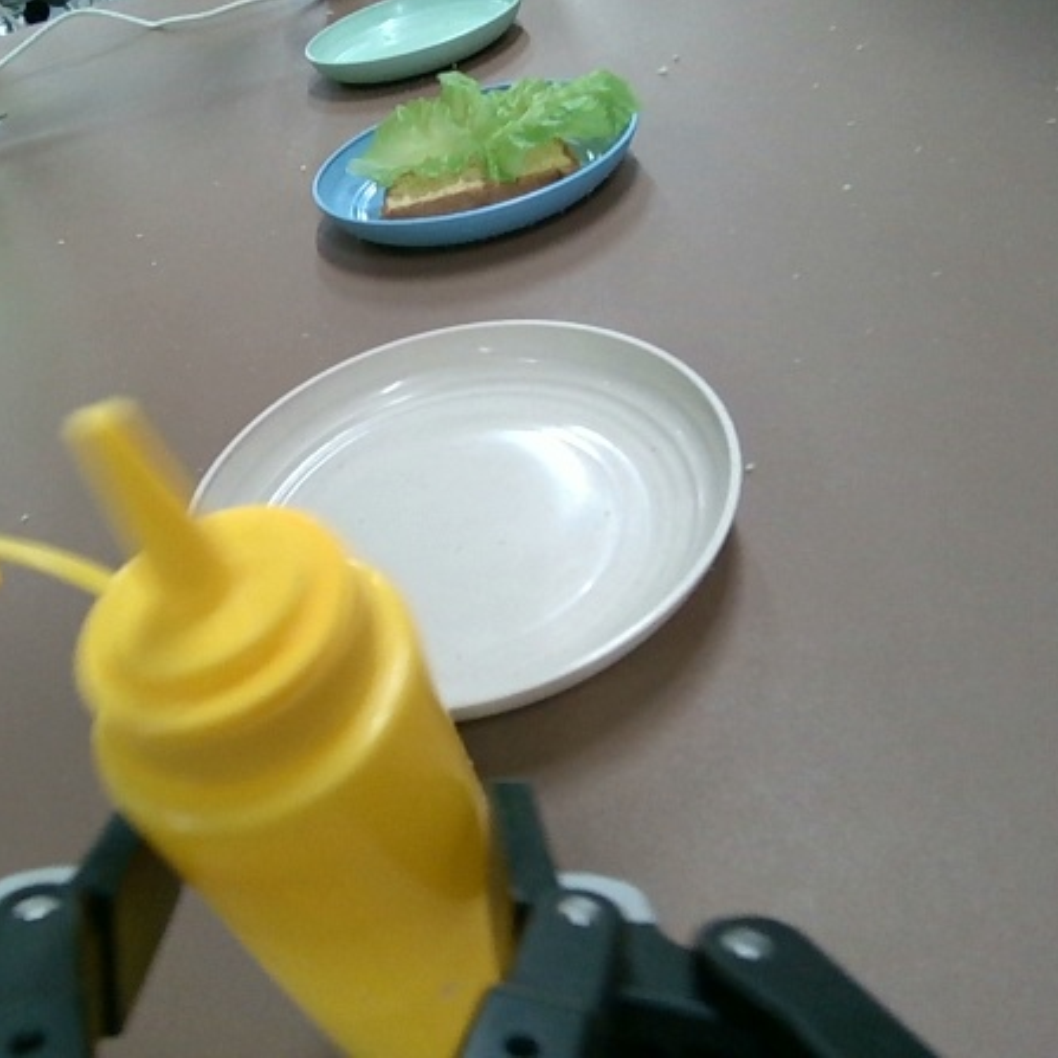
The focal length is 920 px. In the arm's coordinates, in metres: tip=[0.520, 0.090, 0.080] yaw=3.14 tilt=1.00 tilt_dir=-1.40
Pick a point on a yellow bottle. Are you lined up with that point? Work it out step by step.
Yellow bottle: at (280, 744)
Where the gripper would land, going straight down: (448, 1004)
Gap right in the picture ≈ 0.013 m (measured in the arm's xy plane; from this camera angle, the point appears left of the landing spot)
Gap up in the picture ≈ -0.025 m (measured in the arm's xy plane; from this camera angle, the point appears above the landing spot)
Picture right, in the arm's axes = (cos(yaw), sin(yaw)) = (cos(3.14), sin(3.14)) = (-1.000, 0.002)
Picture up, in the arm's axes = (-sin(yaw), cos(yaw)) = (-0.002, -1.000)
Move = gap right * picture right + gap up * picture up = 0.013 * (-1.000, 0.002) + (-0.025) * (-0.002, -1.000) = (-0.013, 0.025) m
New position = tip + move = (0.520, 0.090) + (-0.013, 0.025) = (0.507, 0.115) m
Length of the move = sqrt((-0.013)^2 + 0.025^2) = 0.028 m
Lined up (within 0.02 m)? 0.028 >= 0.02, so no
